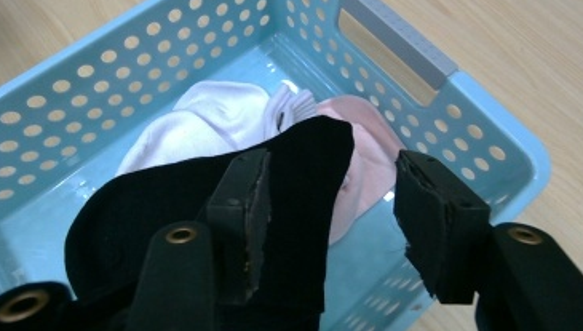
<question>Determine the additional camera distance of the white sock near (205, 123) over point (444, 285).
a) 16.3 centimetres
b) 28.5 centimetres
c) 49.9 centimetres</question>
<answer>a</answer>
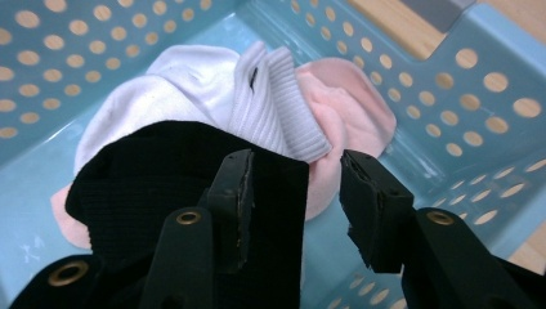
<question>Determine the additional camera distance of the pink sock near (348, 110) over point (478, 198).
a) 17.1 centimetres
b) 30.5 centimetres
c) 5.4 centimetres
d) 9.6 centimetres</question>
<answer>c</answer>
